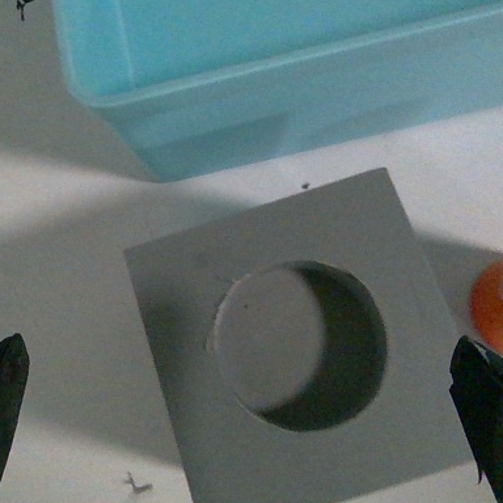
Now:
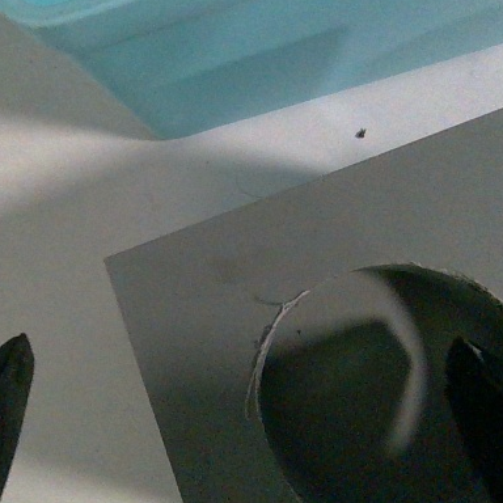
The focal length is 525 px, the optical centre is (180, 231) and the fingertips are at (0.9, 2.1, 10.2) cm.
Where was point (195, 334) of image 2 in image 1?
[177, 297]
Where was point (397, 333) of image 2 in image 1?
[306, 307]
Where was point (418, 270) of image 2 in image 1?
[318, 266]
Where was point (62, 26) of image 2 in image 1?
[111, 108]
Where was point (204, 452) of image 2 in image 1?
[179, 371]
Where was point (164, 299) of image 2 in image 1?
[159, 275]
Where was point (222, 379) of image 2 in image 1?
[193, 325]
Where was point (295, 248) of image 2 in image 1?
[243, 247]
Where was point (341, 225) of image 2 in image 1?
[271, 235]
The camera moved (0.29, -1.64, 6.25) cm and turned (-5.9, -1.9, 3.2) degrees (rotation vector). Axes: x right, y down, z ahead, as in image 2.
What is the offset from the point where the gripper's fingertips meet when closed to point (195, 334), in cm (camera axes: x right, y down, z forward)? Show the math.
Same point in image 1: (177, 297)
Lens distortion: small
Corrected for the turn = (177, 297) rotated by (5.9, 1.9, -3.2) degrees = (197, 242)
Disparity in y = 242 − 334 = -92 px
Pixels from centre = 242 − 231 = 11 px
Depth = (focal length × move down − pixels from centre × move ahead) ÷ disparity = (525 × (-1.64) − 11 × 6.25) ÷ (-92) = (-861 − 68.75) ÷ (-92) = -929.75 ÷ (-92) = 10.1 cm
Right of the camera = (x − centre x) × depth ÷ focal length = (195 − 180) × 10.1 ÷ 525 = 0.3 cm
Down from the camera = (y − centre y) × depth ÷ focal length = (334 − 231) × 10.1 ÷ 525 = 2.0 cm
Offset = (right, down, depth) − fingertips = (0.3, 2.0, 10.1) − (0.9, 2.1, 10.2) = (-0.6, -0.1, -0.1) cm
Between the fingers? yes
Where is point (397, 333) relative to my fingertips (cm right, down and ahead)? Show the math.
Same point in image 1: (306, 307)
Lens distortion: small
Corrected for the turn = (306, 307) rotated by (5.9, 1.9, -3.2) degrees = (326, 245)
Disparity in y = 245 − 333 = -88 px
Pixels from centre = 245 − 231 = 14 px
Depth = (focal length × move down − pixels from centre × move ahead) ÷ disparity = (525 × (-1.64) − 14 × 6.25) ÷ (-88) = (-861 − 87.5) ÷ (-88) = -948.5 ÷ (-88) = 10.8 cm
Right of the camera = (x − centre x) × depth ÷ focal length = (397 − 180) × 10.8 ÷ 525 = 4.5 cm
Down from the camera = (y − centre y) × depth ÷ focal length = (333 − 231) × 10.8 ÷ 525 = 2.1 cm
Offset = (right, down, depth) − fingertips = (4.5, 2.1, 10.8) − (0.9, 2.1, 10.2) = (3.6, 0.0, 0.6) cm
Between the fingers? maybe
